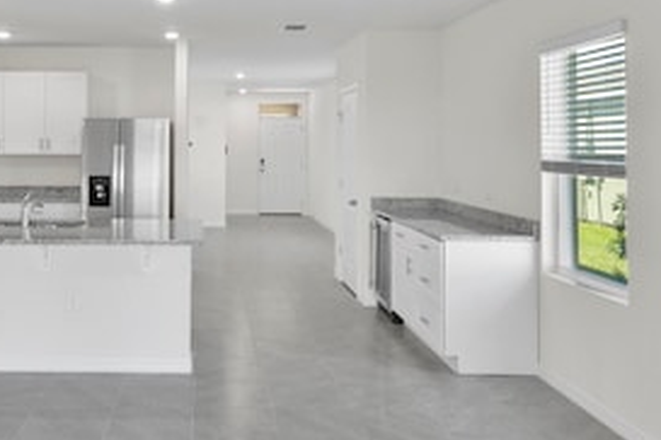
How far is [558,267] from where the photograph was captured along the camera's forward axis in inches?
181

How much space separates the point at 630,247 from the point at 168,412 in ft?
8.40

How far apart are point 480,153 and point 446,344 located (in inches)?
61.0

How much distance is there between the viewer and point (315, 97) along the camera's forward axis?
12.4 meters

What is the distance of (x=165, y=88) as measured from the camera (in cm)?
676

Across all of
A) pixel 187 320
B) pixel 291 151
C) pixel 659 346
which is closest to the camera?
pixel 659 346

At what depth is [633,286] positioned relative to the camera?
3746 millimetres

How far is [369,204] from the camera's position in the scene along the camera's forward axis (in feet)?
20.4

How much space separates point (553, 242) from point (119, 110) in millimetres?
4336

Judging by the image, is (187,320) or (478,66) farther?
(478,66)

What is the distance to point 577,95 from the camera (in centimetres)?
412

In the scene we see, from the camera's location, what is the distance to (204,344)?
5.07m

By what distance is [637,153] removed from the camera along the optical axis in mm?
3574

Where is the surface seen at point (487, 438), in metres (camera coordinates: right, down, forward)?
(0.74, 1.07, 3.77)

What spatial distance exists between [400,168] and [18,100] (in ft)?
12.3

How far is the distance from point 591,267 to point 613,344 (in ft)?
1.82

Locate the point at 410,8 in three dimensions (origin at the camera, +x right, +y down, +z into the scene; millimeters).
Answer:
(579, -1630, 5060)

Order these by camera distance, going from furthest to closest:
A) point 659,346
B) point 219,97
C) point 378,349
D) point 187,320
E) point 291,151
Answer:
point 291,151, point 219,97, point 378,349, point 187,320, point 659,346

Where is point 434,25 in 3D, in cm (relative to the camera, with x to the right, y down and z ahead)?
(87, -172, 586)

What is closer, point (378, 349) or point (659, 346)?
point (659, 346)

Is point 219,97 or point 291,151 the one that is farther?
point 291,151

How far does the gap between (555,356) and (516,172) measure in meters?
1.18

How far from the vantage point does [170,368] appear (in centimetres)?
437
